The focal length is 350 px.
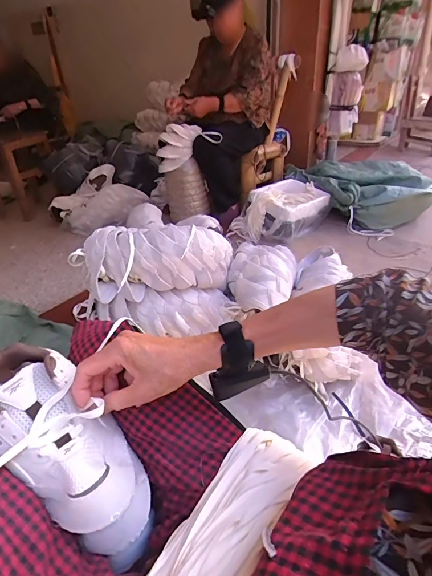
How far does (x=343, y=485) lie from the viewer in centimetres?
26.4

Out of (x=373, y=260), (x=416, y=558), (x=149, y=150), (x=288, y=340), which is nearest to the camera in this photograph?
(x=416, y=558)

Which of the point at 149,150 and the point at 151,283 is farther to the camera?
the point at 149,150

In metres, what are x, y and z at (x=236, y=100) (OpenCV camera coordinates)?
(0.092, -0.825, 1.536)

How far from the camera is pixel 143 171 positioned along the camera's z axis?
1.884m

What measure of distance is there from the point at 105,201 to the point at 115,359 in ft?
4.822

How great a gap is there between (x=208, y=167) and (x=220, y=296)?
3.015 feet

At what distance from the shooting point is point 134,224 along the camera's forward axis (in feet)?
4.833

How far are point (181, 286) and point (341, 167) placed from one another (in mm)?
1407

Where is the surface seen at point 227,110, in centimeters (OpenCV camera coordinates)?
(5.3, -80.3, 157.6)

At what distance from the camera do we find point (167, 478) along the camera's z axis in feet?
1.252

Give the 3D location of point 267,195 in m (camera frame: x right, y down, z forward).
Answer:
(0.234, -0.426, 1.602)

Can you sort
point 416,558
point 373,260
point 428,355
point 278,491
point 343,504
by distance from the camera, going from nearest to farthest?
1. point 416,558
2. point 343,504
3. point 428,355
4. point 278,491
5. point 373,260

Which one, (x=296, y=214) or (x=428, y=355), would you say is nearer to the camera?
(x=428, y=355)

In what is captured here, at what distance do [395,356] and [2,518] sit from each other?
38.7 cm

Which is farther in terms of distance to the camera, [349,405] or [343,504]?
[349,405]

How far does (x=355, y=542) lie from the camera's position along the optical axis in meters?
0.200

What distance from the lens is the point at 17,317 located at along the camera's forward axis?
110.0cm

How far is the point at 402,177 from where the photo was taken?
1.799 metres

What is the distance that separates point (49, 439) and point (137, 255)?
51.8 centimetres

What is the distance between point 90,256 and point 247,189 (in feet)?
3.675

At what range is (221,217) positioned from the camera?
1.764m

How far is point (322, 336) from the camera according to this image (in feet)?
1.241
